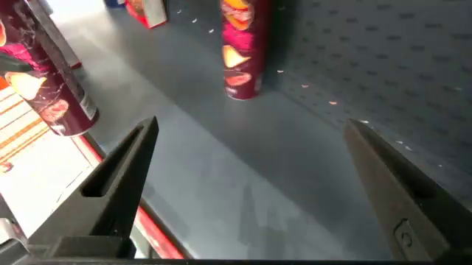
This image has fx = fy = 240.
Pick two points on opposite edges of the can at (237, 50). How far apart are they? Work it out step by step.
Real size ≈ 6.3 cm
Edge pixels: (222, 50), (264, 50)
Apparent size = 264 − 222 = 42 px
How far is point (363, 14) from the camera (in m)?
0.28
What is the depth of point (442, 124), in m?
0.30
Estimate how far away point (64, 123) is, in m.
0.31
